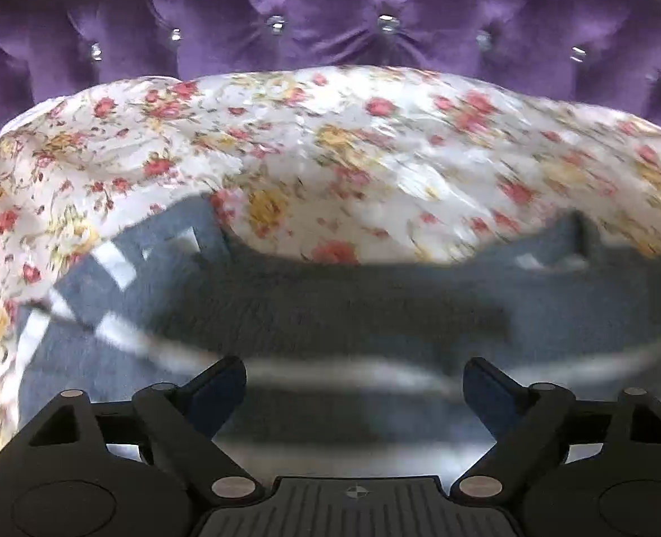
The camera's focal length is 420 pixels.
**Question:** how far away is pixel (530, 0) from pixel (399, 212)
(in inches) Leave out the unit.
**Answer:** 9.2

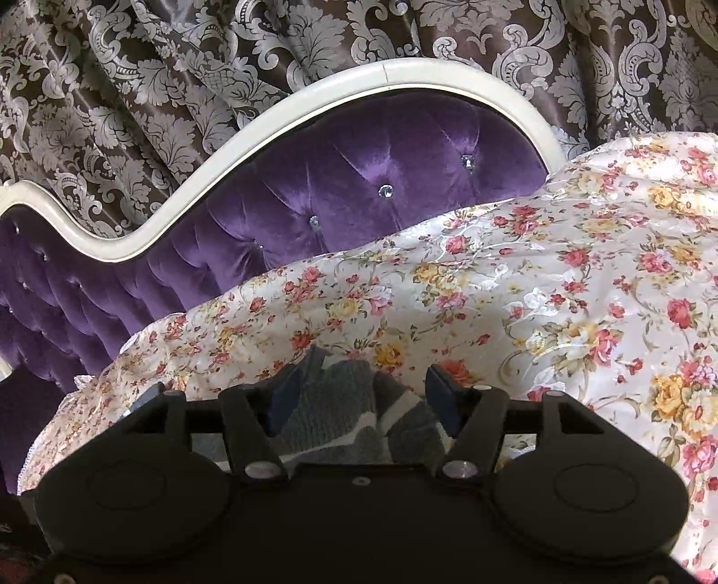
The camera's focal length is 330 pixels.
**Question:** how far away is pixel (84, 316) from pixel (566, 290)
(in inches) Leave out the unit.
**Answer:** 31.3

